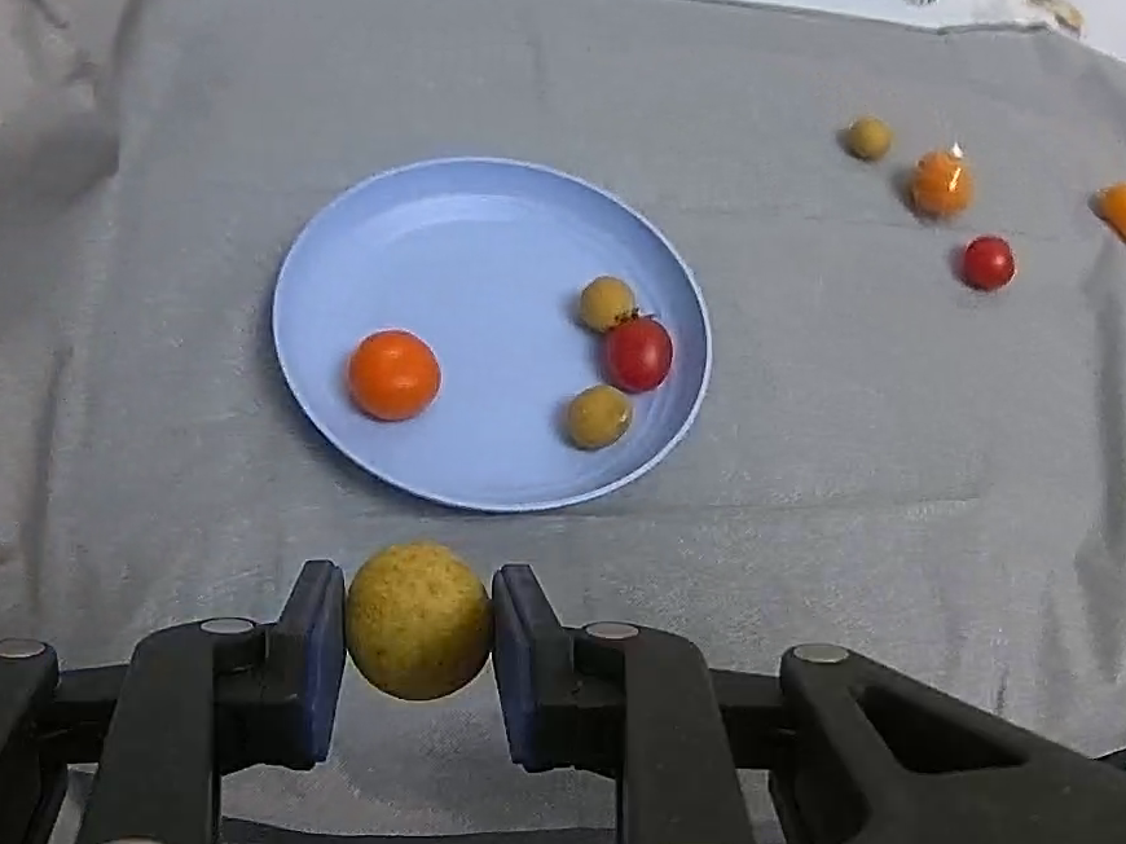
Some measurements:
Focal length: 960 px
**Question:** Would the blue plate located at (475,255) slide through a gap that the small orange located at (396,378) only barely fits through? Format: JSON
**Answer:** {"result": "no"}

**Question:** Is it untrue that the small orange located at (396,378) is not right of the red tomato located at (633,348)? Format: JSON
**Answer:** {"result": "no"}

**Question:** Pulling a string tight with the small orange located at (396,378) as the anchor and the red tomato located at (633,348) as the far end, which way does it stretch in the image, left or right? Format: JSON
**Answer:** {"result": "right"}

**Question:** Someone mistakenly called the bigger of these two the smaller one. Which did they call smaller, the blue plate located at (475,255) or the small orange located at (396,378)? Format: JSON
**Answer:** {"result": "the blue plate"}

